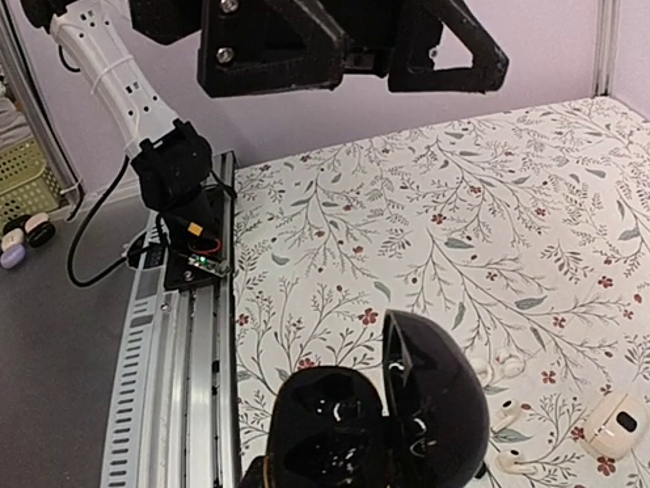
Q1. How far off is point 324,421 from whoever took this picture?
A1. 8.5cm

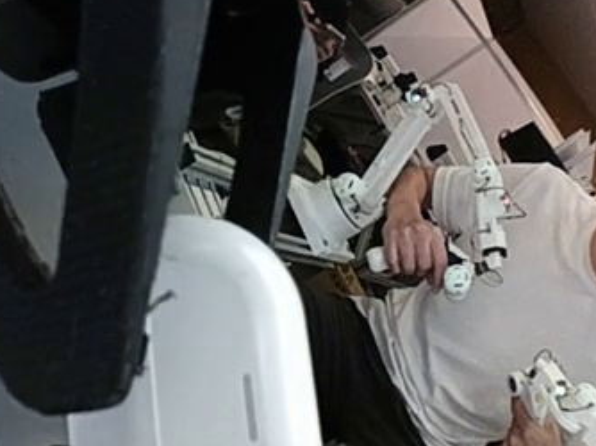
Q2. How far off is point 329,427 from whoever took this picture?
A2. 92.8cm

